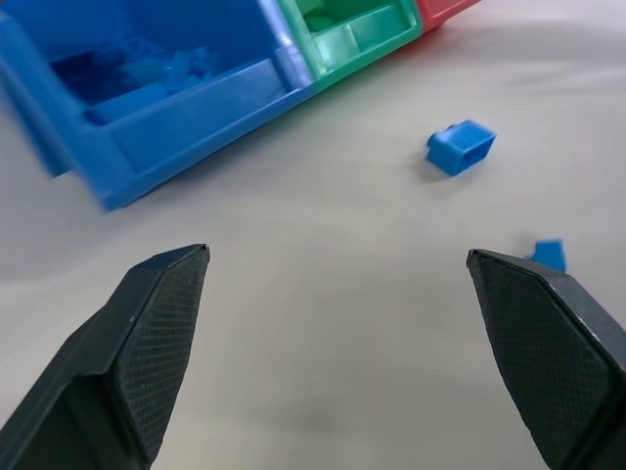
If the arm picks up the small blue block at pixel <457, 147> and sets it down on the green block at pixel <342, 34>, is its sideways motion in the image rightward? Format: JSON
Answer: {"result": "no"}
Someone says the smaller blue block at pixel <549, 255> is nearer to the camera than the green block at pixel <342, 34>. Are they right? Format: JSON
Answer: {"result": "yes"}
If the small blue block at pixel <457, 147> were turned to face the green block at pixel <342, 34>, would it be facing to the right or left in the photo? Format: JSON
Answer: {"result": "left"}
